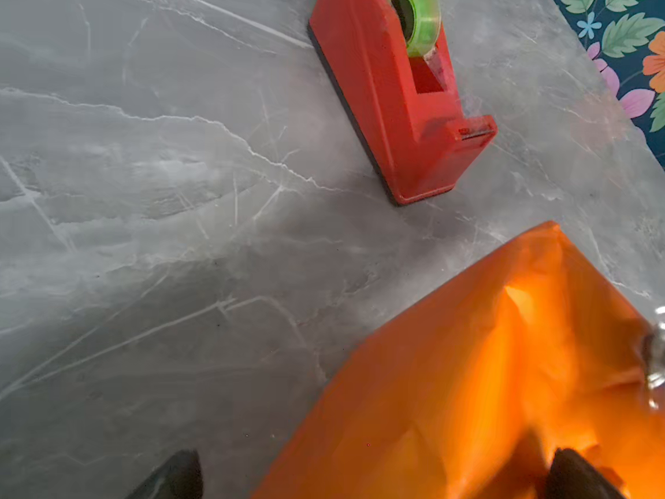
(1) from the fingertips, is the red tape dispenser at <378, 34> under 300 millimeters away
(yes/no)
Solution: Yes.
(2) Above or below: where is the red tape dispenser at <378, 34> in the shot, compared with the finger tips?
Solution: Above.
